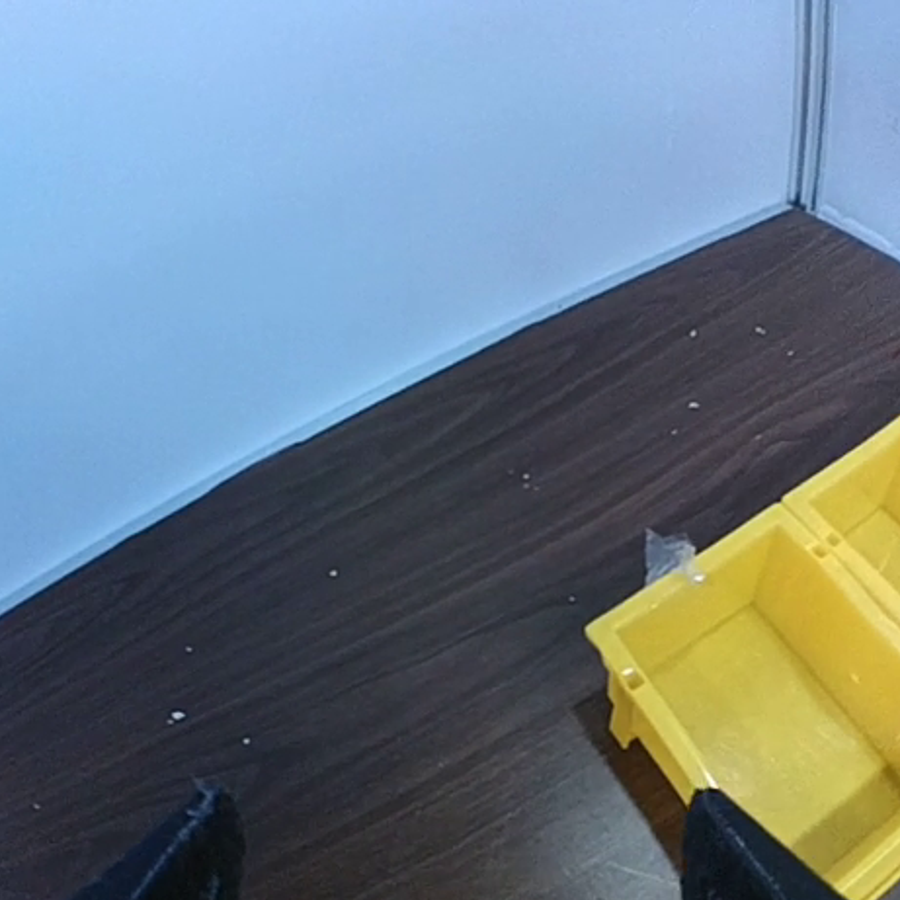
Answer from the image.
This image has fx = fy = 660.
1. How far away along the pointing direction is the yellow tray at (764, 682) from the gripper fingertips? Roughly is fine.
182mm
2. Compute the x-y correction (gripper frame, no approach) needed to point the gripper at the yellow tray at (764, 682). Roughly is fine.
162mm to the right / 136mm down
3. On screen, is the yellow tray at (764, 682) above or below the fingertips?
above
